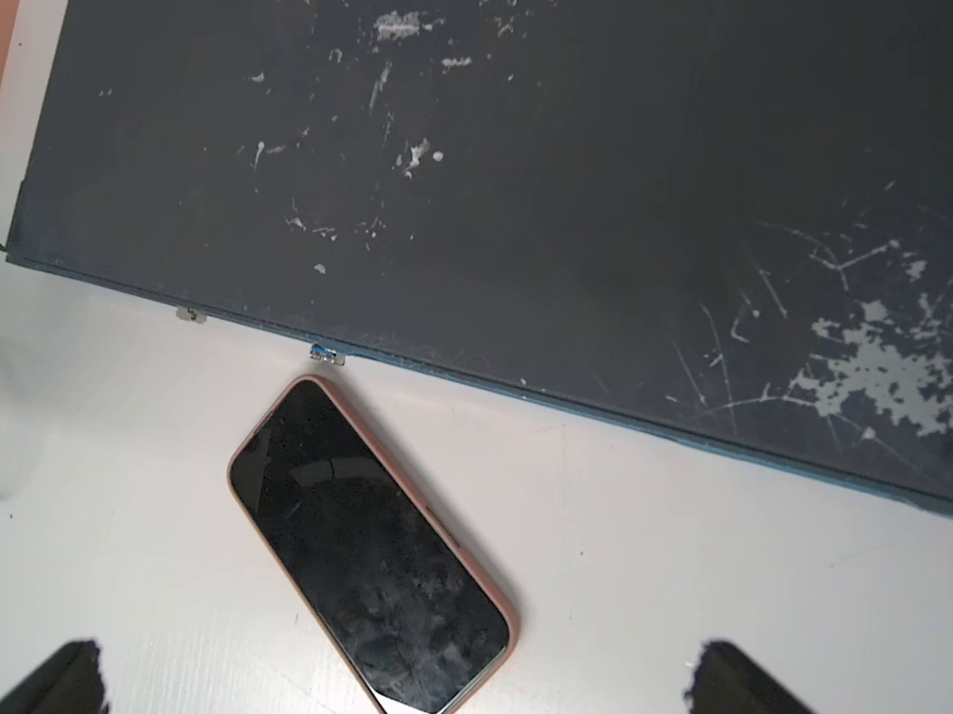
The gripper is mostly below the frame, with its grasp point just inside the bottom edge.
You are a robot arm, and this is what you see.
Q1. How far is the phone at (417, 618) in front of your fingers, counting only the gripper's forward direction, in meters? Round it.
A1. 0.12

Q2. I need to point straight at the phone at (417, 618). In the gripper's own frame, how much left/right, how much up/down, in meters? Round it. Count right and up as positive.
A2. (0.01, -0.14)

